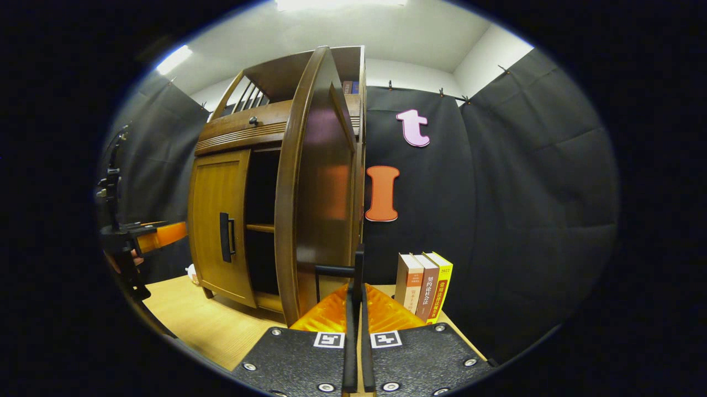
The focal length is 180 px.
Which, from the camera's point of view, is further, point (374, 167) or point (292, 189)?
point (374, 167)

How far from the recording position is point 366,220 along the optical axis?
35.35 inches

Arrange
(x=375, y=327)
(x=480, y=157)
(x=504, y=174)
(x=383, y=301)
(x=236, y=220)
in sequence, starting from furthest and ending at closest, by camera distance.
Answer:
(x=480, y=157) > (x=504, y=174) > (x=236, y=220) > (x=383, y=301) > (x=375, y=327)

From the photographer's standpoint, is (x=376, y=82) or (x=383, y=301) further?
(x=376, y=82)

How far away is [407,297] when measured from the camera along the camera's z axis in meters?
0.409

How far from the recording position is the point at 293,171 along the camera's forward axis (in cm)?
12.5

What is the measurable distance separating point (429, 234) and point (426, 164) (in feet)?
1.438

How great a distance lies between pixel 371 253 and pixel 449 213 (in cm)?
49.6

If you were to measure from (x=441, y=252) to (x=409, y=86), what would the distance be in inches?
50.19

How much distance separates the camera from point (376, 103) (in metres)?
0.920

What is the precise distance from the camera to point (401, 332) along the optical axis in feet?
0.198

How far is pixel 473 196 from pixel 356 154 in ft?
2.718

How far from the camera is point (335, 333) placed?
64 millimetres

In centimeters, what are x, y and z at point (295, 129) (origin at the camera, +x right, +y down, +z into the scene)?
(-4.8, -6.8, 12.7)

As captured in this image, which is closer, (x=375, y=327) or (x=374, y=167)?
(x=375, y=327)

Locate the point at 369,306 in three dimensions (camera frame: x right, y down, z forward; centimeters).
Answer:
(1.0, 7.4, 9.3)

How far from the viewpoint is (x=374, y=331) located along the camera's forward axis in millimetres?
65

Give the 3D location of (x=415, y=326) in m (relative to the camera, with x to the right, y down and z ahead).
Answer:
(0.032, 0.074, 0.067)

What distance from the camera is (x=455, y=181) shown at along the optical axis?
2.869 ft

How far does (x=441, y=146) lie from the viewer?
35.34 inches

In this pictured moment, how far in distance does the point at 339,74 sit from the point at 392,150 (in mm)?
543

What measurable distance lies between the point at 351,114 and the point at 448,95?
3.623ft

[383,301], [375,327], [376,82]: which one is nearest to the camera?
[375,327]
